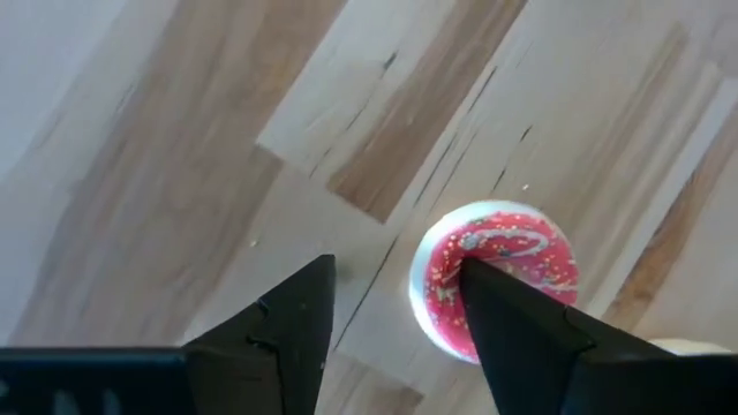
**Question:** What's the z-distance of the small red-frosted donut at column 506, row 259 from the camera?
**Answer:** 10.3 cm

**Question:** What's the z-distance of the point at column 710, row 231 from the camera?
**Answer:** 14.8 cm

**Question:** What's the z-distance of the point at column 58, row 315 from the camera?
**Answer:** 9.5 cm

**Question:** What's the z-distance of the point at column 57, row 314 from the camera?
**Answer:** 9.5 cm

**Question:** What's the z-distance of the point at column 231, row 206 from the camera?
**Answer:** 10.3 cm

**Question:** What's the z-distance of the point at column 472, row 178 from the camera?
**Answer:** 12.0 cm

